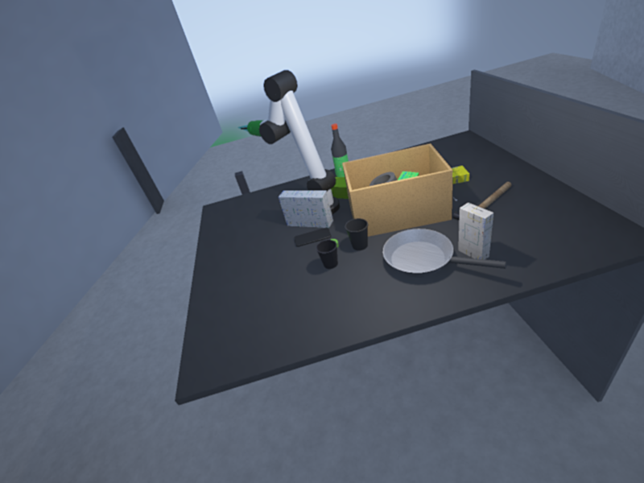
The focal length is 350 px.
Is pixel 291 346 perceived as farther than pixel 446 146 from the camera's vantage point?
No

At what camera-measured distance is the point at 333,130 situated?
167.3cm

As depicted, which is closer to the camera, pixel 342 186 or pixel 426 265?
pixel 426 265

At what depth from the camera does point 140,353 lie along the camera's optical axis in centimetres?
244.8

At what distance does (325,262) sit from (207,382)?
0.554m

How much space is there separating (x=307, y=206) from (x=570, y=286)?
123.9 cm

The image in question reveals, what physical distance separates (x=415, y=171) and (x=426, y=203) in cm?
25.3

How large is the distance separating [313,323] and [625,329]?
1.225 m

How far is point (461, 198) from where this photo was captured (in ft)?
4.954

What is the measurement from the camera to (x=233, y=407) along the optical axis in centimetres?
198.5

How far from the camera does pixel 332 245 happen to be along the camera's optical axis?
1.325 metres

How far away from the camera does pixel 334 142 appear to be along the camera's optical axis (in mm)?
1706

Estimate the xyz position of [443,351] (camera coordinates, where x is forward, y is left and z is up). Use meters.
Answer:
(1.996, -0.688, -0.624)

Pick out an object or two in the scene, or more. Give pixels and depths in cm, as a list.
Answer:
- box (475, 231): 114.6 cm
- cup (357, 237): 132.0 cm
- pan (426, 253): 127.5 cm

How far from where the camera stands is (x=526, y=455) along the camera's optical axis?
1528mm

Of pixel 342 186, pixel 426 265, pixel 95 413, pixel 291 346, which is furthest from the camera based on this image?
pixel 95 413

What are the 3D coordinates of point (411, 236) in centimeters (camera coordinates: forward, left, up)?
(134.0, -34.2, 2.0)

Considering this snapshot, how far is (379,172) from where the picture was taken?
154.2cm
